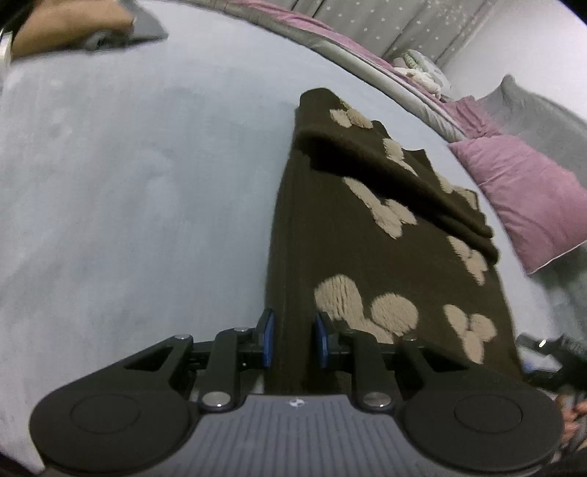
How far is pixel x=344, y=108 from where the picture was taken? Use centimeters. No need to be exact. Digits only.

34

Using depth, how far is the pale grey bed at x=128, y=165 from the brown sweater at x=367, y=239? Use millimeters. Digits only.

200

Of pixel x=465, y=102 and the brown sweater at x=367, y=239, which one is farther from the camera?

pixel x=465, y=102

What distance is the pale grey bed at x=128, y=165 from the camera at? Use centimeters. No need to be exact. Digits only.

17

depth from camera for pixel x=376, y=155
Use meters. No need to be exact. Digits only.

0.27

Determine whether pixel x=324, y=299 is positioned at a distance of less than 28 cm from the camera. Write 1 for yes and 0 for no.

1

